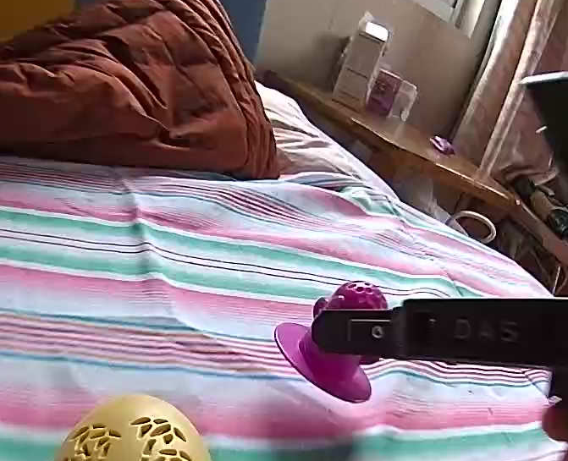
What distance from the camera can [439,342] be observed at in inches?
6.05

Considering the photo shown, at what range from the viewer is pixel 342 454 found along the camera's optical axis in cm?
22.9

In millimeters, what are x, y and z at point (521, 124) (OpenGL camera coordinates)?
(823, 400, -1632)

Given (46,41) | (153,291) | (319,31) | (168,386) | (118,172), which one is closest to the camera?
(168,386)

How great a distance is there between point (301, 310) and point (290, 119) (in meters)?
0.43

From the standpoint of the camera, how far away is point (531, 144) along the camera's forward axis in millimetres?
1689

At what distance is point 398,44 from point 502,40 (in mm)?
378

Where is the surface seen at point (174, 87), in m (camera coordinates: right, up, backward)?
(-0.099, 0.145, -0.500)

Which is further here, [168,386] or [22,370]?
[168,386]

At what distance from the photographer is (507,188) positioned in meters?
1.73

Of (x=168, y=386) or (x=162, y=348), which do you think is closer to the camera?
(x=168, y=386)

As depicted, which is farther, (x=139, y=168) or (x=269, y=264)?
(x=139, y=168)

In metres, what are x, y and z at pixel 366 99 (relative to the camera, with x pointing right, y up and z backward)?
(0.212, 0.323, -1.243)

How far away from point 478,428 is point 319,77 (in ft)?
4.23

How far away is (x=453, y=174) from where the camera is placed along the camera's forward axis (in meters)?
1.12

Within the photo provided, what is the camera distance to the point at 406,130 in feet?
4.42

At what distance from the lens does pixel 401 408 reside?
285 millimetres

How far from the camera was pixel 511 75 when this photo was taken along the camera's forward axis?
1580 mm

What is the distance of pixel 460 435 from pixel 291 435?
0.13m

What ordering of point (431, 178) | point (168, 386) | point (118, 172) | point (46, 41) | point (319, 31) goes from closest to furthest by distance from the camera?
point (168, 386) < point (118, 172) < point (46, 41) < point (431, 178) < point (319, 31)

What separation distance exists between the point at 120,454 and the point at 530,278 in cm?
75.2

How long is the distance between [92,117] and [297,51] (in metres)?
1.12

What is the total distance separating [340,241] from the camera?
46.3cm
